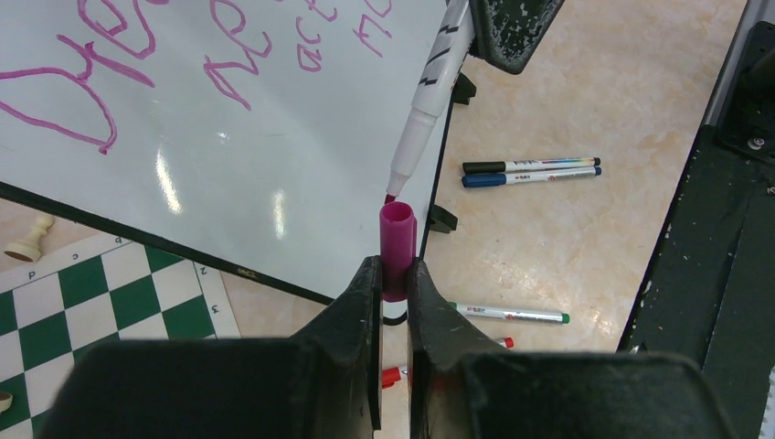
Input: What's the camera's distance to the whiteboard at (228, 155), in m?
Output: 0.226 meters.
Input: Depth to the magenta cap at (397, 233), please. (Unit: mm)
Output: 124 millimeters.
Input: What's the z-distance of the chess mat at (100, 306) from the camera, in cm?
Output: 33.8 centimeters.
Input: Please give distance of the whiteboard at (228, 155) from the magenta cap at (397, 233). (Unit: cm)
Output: 14.5 centimeters.
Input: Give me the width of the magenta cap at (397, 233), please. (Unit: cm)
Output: 1.2 centimeters.
